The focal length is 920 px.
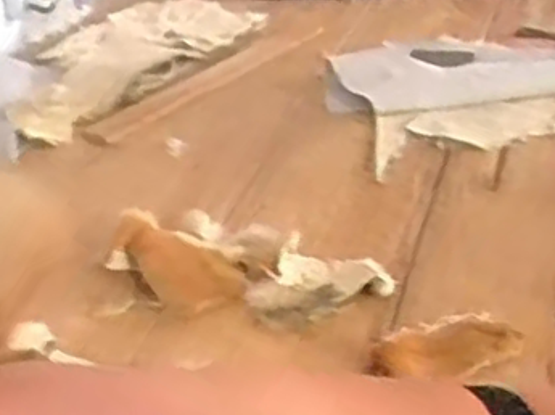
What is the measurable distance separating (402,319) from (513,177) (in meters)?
0.278

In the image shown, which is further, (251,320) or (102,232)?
(102,232)

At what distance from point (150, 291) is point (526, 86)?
1.922 feet

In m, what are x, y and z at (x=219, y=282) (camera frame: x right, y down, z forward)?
(-0.054, 0.070, 0.853)

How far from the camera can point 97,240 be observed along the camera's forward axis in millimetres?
951

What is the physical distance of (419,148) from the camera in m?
1.080

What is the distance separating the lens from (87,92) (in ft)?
3.956

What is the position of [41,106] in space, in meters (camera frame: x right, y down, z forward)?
(-0.288, -0.122, 1.116)

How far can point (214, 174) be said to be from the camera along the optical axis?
3.525 feet

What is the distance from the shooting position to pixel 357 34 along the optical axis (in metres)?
1.490

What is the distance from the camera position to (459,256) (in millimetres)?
892

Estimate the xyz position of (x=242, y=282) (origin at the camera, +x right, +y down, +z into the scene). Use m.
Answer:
(-0.033, 0.070, 0.856)

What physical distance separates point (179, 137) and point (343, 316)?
39.7 centimetres

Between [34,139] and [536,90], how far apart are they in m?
0.629

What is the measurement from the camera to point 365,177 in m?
1.033

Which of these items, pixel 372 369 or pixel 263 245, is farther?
pixel 263 245

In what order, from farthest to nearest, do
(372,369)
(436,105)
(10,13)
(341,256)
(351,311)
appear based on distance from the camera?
(10,13)
(436,105)
(341,256)
(351,311)
(372,369)

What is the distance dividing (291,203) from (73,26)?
612 mm

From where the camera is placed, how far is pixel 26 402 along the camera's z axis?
0.271m

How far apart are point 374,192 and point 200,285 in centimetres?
25.2

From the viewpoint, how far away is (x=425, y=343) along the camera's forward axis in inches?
30.16

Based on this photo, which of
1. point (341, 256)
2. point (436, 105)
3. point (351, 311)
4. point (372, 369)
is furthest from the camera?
point (436, 105)

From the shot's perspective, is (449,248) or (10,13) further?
(10,13)
